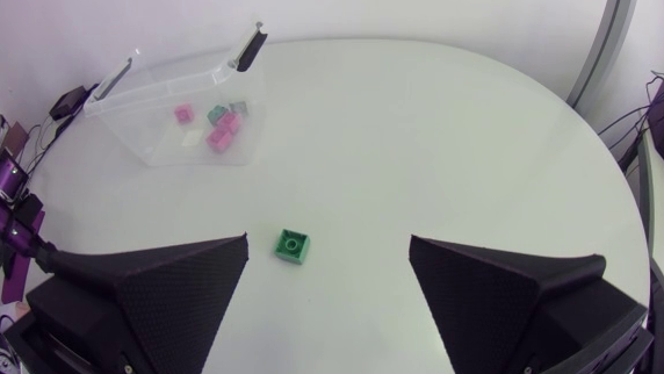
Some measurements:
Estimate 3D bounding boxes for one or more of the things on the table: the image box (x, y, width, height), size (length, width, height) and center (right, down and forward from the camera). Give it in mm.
1. green plastic block: [275, 229, 35, 36]; [37, 36, 22]; [-45, 72, 301] mm

